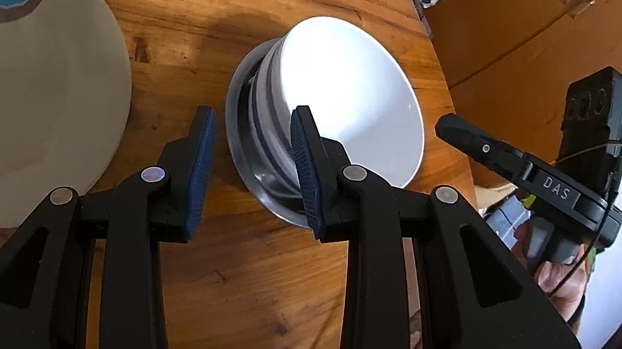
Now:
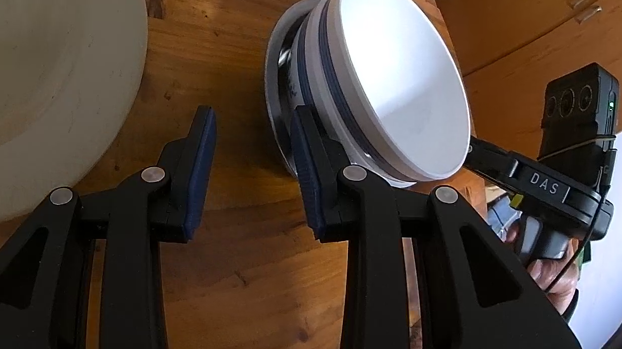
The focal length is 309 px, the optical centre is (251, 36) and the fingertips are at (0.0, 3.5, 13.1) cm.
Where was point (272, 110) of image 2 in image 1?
[233, 142]
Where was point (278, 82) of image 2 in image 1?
[239, 117]
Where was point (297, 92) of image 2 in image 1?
[252, 123]
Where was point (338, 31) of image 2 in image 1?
[277, 78]
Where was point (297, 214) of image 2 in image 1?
[272, 222]
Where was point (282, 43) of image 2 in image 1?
[243, 83]
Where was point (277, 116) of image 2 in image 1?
[237, 147]
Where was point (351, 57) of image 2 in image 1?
[286, 102]
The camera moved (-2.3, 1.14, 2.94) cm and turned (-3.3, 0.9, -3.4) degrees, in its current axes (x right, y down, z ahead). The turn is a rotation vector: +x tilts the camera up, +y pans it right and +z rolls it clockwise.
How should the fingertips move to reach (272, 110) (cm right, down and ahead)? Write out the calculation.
In image 1: (233, 142)
Lens distortion: small
With the camera's turn undone = (233, 142) rotated by (3.3, -0.9, 3.4) degrees = (223, 121)
Disparity in x = 223 − 272 = -49 px
Pixels from centre = 223 − 251 = -28 px
Depth = (focal length × move right − pixels from centre × move ahead) / disparity = (309 × (-2.3) − (-28) × 2.94) / (-49) = (-710.7 − (-82.32)) / (-49) = -628.38 / (-49) = 12.8 cm
Right of the camera = (x − centre x) × depth / focal length = (272 − 251) × 12.8 / 309 = 0.9 cm
Down from the camera = (y − centre y) × depth / focal length = (110 − 36) × 12.8 / 309 = 3.1 cm
Offset = (right, down, depth) − fingertips = (0.9, 3.1, 12.8) − (0.0, 3.5, 13.1) = (0.9, -0.4, -0.3) cm
If I closed now, would that point be between the fingertips? yes
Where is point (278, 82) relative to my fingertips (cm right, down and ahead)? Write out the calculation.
In image 1: (239, 117)
Lens distortion: small
With the camera's turn undone = (239, 117) rotated by (3.3, -0.9, 3.4) degrees = (230, 97)
Disparity in x = 230 − 278 = -48 px
Pixels from centre = 230 − 251 = -21 px
Depth = (focal length × move right − pixels from centre × move ahead) / disparity = (309 × (-2.3) − (-21) × 2.94) / (-48) = (-710.7 − (-61.74)) / (-48) = -648.96 / (-48) = 13.5 cm
Right of the camera = (x − centre x) × depth / focal length = (278 − 251) × 13.5 / 309 = 1.2 cm
Down from the camera = (y − centre y) × depth / focal length = (82 − 36) × 13.5 / 309 = 2.0 cm
Offset = (right, down, depth) − fingertips = (1.2, 2.0, 13.5) − (0.0, 3.5, 13.1) = (1.2, -1.5, 0.4) cm
If I closed now, would that point be between the fingertips? maybe
